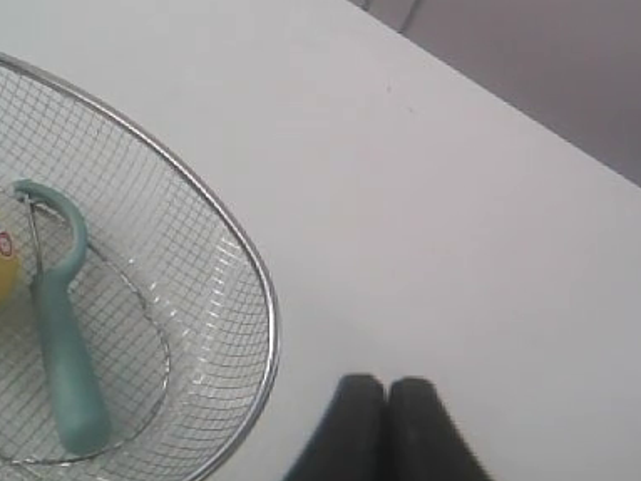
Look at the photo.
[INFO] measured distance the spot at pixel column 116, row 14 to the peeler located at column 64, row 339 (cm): 27.5
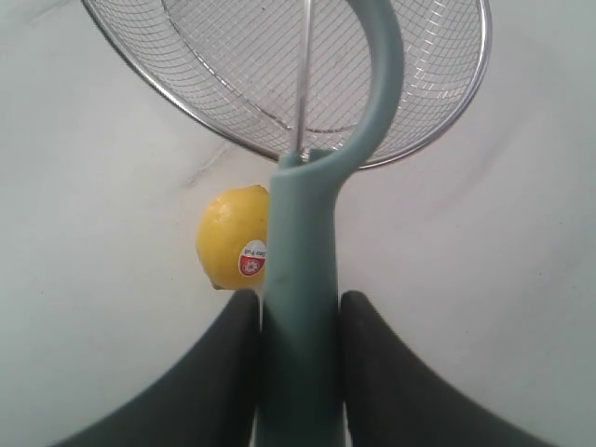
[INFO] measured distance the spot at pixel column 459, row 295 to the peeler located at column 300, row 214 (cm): 23.8
